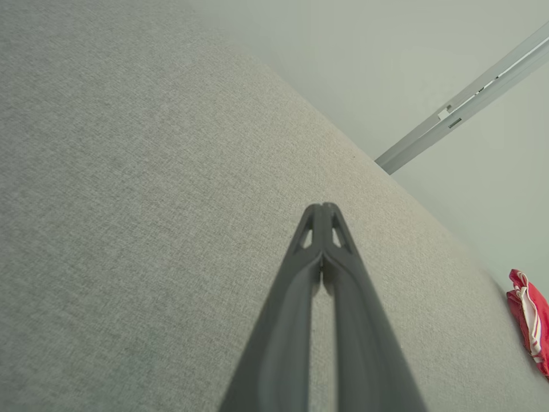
sensor-to-garment at [546, 337] distance: 423 mm
sensor-to-spot at pixel [304, 149] distance: 337 mm
sensor-to-spot at pixel [197, 244] distance: 199 mm
sensor-to-spot at pixel [456, 268] distance: 422 mm
sensor-to-spot at pixel [102, 285] distance: 161 mm
sensor-to-spot at pixel [111, 380] distance: 146 mm
